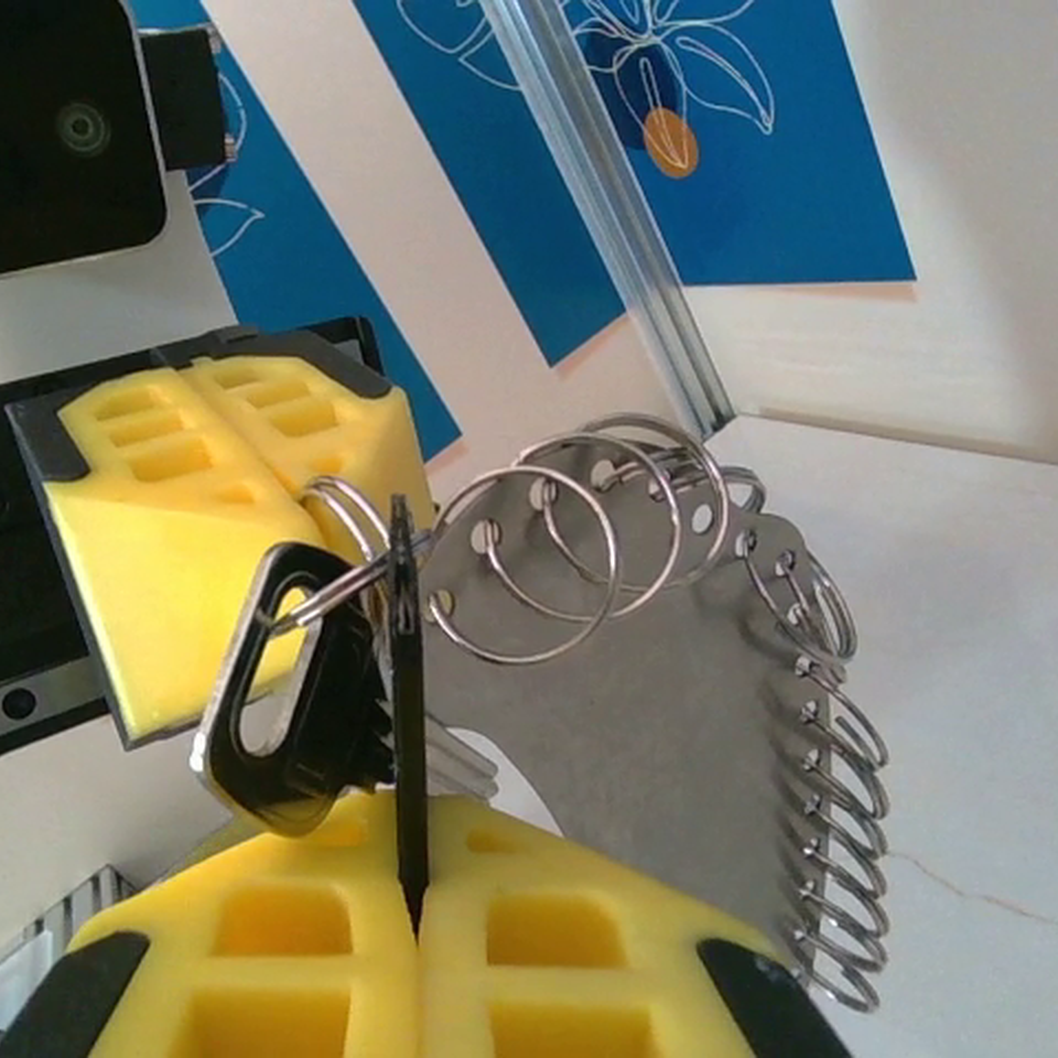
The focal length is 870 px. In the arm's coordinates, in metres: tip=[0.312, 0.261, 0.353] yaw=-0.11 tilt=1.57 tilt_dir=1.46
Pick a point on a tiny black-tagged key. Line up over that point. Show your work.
Tiny black-tagged key: at (329, 748)
Going straight down, the gripper lands at: (422, 838)
Offset right in the image ≈ 0.001 m
Offset up in the image ≈ -0.007 m (measured in the arm's xy plane; from this camera angle, the point appears above the landing spot)
Image right, in the arm's axes = (cos(yaw), sin(yaw)) = (cos(-0.11), sin(-0.11)) = (0.994, -0.110)
Image up, in the arm's axes = (-sin(yaw), cos(yaw)) = (0.110, 0.994)
Move = offset right * image right + offset up * image up = 0.001 * (0.994, -0.110) + (-0.007) * (0.110, 0.994) = (0.000, -0.007) m
Goal = tip + move = (0.312, 0.261) + (0.000, -0.007) = (0.312, 0.254) m
Length of the move = sqrt(0.000^2 + (-0.007)^2) = 0.007 m
Lined up before the move (within 0.02 m)? 0.007 < 0.02, so yes
